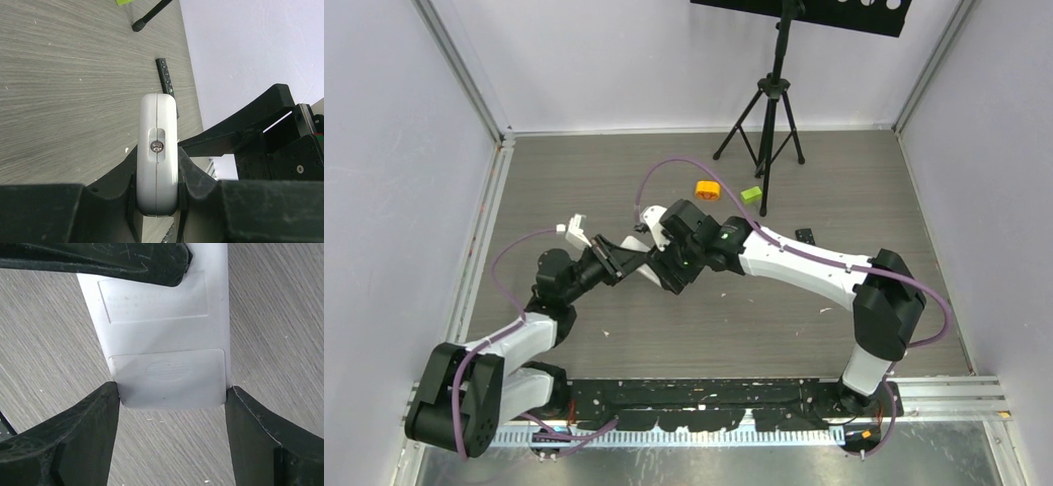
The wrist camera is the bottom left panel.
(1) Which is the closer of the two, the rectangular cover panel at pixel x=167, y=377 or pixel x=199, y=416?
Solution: rectangular cover panel at pixel x=167, y=377
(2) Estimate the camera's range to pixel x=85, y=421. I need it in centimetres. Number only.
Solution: 9.7
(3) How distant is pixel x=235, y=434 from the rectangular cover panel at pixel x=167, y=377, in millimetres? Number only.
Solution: 37
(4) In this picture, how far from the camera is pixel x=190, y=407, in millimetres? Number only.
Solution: 148
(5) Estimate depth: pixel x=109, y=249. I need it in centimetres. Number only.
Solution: 9.4
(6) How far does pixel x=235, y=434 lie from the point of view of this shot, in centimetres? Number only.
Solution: 12.1
